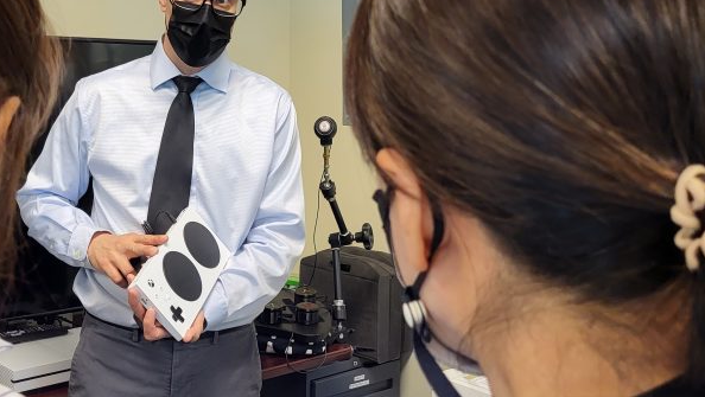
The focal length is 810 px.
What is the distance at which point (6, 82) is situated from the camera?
68 cm

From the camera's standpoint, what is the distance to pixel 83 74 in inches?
94.8

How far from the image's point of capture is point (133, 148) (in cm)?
203

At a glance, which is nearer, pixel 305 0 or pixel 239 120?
pixel 239 120

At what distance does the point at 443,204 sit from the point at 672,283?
0.57 ft

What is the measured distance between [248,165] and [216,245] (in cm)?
24

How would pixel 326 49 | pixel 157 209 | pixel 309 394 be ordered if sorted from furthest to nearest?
pixel 326 49 > pixel 309 394 > pixel 157 209

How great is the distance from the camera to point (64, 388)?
2189 mm

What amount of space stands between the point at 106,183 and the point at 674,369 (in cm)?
167

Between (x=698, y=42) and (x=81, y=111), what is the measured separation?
1.75 metres

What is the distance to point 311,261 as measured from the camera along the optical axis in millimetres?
2902

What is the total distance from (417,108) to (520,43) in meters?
0.09

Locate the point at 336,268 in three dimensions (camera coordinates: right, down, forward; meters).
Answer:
(-0.05, 0.22, 2.57)

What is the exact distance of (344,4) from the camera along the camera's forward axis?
3.07 m

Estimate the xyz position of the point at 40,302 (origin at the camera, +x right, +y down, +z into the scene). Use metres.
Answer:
(-0.95, 0.32, 2.40)

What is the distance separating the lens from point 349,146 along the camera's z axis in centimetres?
313

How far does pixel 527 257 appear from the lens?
0.62m

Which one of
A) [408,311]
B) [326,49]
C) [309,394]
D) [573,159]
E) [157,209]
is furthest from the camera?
[326,49]

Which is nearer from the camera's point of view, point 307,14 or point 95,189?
point 95,189

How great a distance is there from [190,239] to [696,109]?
149 cm

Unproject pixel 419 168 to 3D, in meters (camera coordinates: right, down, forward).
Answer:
(0.05, -0.02, 0.64)

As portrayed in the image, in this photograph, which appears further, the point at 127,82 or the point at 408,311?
the point at 127,82

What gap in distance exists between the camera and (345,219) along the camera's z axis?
3.22 m
